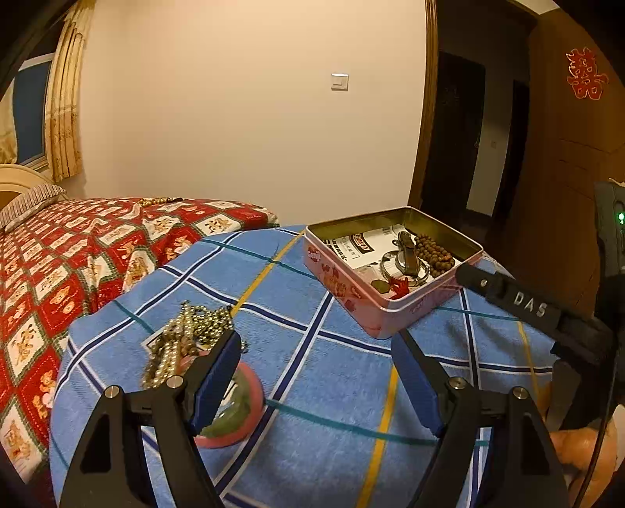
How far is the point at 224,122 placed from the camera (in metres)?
1.156

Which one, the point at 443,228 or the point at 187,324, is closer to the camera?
the point at 187,324

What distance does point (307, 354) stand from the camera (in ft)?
0.608

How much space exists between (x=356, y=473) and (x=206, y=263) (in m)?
0.256

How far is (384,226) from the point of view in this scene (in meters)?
0.356

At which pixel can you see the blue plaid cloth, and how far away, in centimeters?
[332,410], 14.4 centimeters

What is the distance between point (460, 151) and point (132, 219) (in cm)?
296.4

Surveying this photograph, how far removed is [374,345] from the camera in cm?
19.7

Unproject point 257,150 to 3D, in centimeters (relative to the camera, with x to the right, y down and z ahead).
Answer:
(-32.9, -67.8, 122.4)

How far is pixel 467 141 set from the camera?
205.1 cm

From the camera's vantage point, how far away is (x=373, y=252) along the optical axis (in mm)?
319

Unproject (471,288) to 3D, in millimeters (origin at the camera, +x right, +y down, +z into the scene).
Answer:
(121, 15, 157)

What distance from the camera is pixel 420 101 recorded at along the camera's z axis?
2.954 ft

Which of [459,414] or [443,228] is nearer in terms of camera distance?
[459,414]

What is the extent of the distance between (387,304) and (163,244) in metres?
0.323

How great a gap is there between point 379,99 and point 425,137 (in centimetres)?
30.4

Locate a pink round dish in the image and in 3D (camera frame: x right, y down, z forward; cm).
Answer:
(254, 395), at (-4.0, 8.2, 13.9)

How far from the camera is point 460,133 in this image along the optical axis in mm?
2022

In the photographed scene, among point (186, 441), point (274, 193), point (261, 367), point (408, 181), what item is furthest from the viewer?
point (274, 193)
